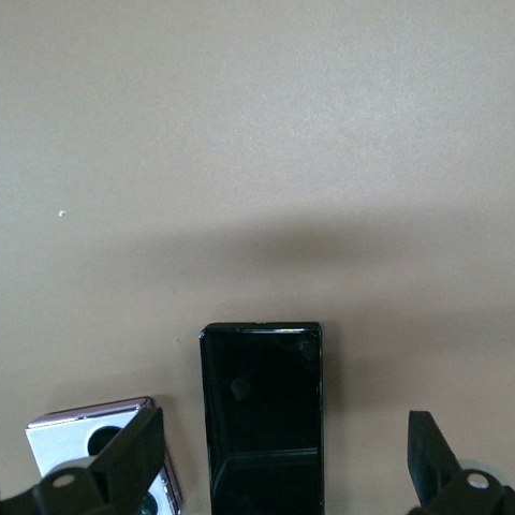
(1) The longer black slab phone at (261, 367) is on the left or the right of the end effector?
Solution: left
(2) Forward distance along the tool axis, fingertips to the longer black slab phone? Give it in mm. No need to be exact.
Solution: around 76 millimeters
